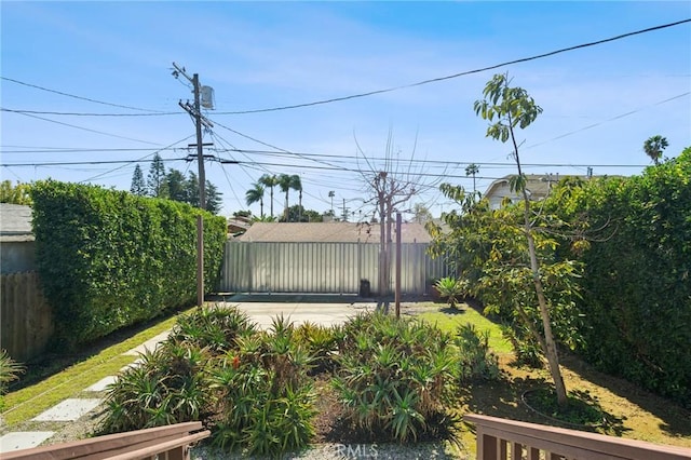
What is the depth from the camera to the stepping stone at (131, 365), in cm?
534.4
